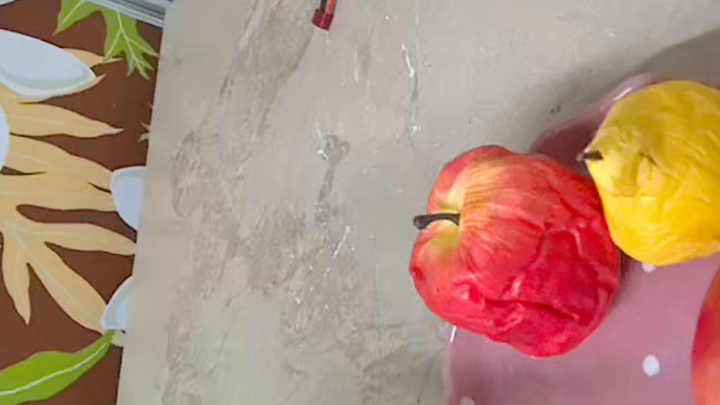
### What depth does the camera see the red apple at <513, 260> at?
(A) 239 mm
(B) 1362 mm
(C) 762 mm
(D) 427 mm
A

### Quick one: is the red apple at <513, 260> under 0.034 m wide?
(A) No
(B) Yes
A

